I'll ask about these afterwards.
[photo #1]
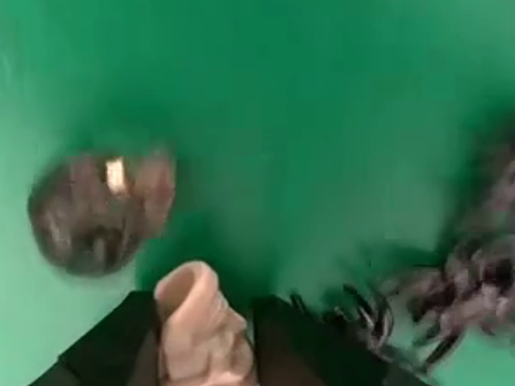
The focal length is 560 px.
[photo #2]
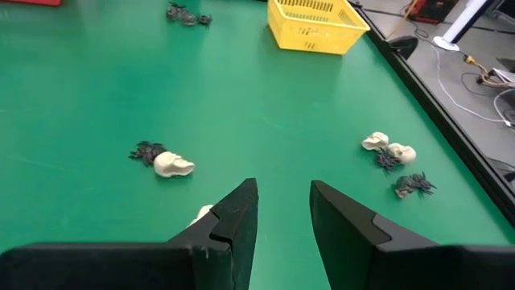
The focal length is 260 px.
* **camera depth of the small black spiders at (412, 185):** 11.3 in
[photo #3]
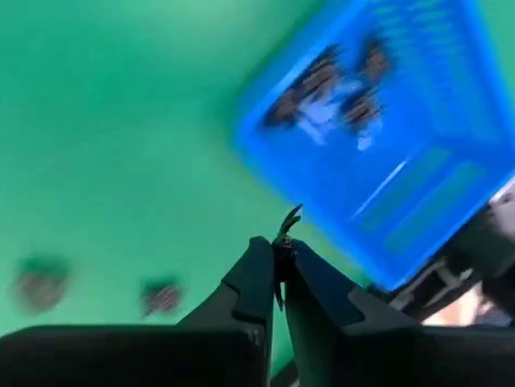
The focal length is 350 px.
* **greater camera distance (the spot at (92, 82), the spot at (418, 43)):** the spot at (418, 43)
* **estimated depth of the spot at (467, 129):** 7.8 in
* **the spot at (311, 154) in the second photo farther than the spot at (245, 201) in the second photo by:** 8.6 in
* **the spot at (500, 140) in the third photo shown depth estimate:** 7.3 in
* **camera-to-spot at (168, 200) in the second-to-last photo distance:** 8.9 in
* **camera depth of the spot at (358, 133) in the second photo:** 13.4 in
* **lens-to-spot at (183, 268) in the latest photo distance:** 7.8 in
